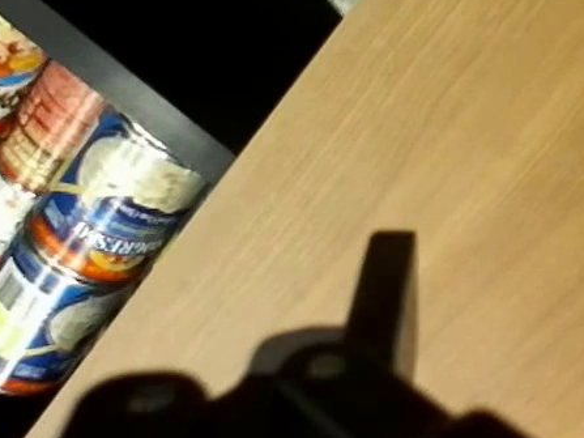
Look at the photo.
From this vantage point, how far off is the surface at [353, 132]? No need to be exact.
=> 53 centimetres
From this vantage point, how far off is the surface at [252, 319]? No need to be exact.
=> 58 centimetres
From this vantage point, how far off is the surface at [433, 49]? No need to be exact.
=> 50 centimetres
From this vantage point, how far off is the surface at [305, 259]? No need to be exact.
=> 56 centimetres
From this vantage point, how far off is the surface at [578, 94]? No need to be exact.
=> 49 centimetres
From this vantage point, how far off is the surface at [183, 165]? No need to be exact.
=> 61 centimetres
